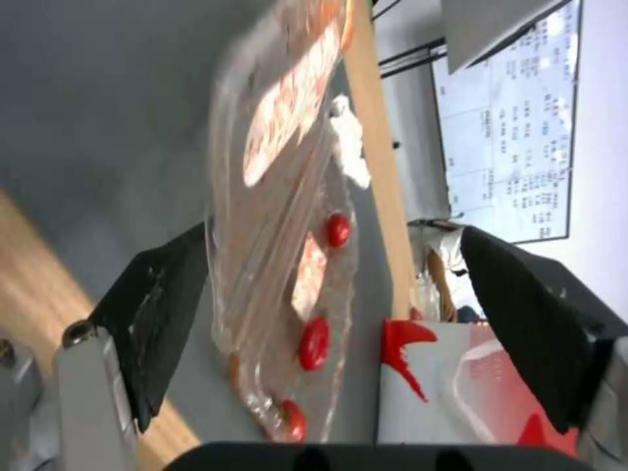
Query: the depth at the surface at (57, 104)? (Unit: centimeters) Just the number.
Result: 11.3
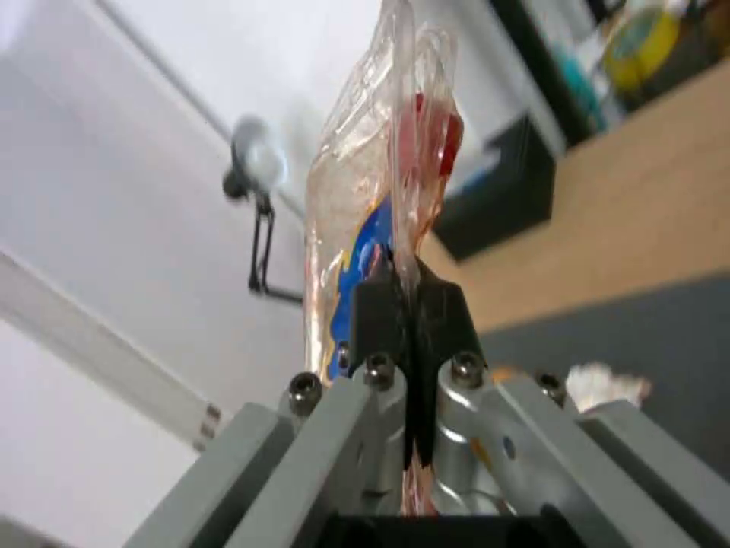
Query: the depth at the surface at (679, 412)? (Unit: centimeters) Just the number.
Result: 34.5
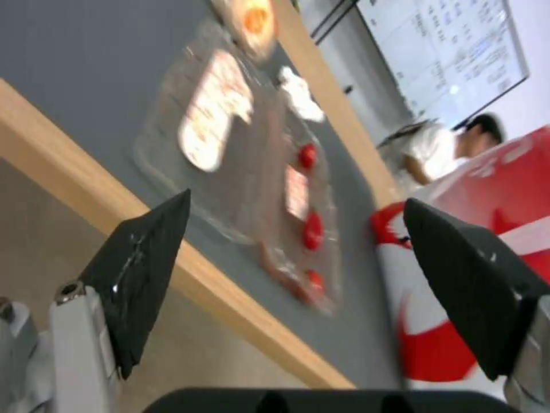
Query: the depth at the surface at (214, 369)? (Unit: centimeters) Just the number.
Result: 101.9
